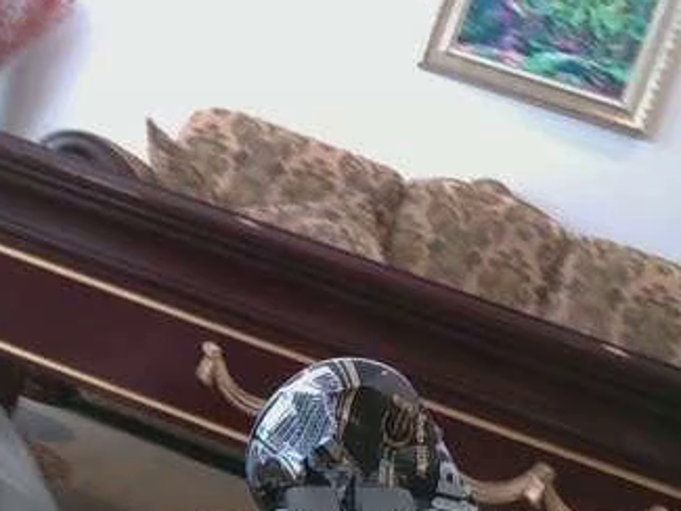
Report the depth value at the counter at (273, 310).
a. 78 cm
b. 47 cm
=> a
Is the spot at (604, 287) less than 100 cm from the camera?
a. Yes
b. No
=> b
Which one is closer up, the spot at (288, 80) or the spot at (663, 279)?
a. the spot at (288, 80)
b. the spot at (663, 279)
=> b
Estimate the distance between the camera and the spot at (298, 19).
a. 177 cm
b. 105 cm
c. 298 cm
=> c
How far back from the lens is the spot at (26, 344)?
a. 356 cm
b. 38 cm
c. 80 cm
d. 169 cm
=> c
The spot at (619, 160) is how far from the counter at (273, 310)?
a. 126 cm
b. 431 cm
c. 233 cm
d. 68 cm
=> c
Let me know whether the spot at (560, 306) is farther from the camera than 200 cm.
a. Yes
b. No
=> a
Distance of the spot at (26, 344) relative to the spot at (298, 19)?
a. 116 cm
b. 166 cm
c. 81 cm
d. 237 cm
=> d
